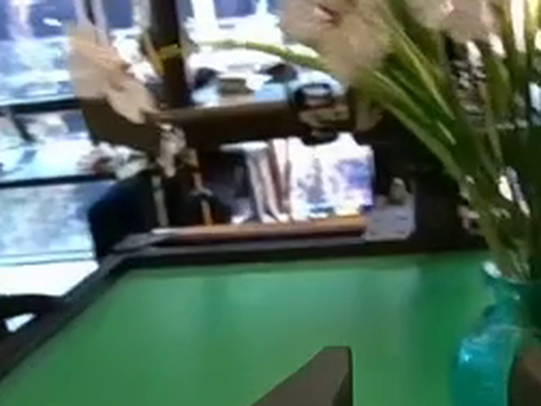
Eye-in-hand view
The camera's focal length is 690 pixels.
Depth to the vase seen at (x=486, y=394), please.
12.1in

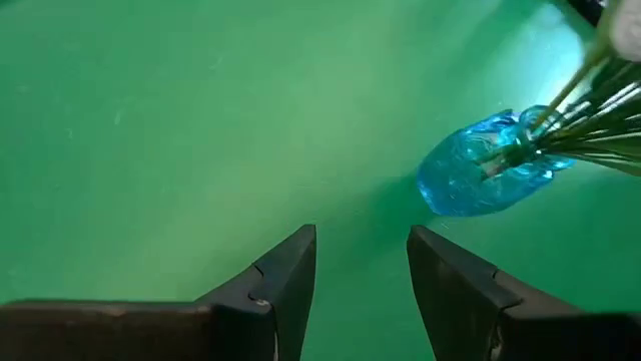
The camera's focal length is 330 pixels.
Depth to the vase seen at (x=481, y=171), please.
9.4in

